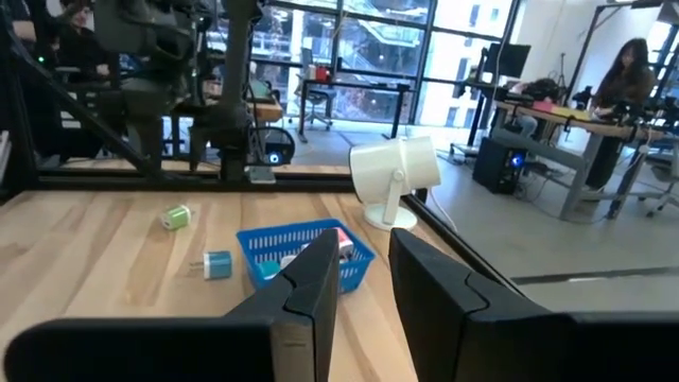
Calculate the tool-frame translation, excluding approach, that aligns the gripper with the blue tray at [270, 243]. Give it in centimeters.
Shift 10.3 cm to the left and 18.2 cm down.
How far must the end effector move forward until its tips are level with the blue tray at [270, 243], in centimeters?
32.0 cm in the pointing direction.
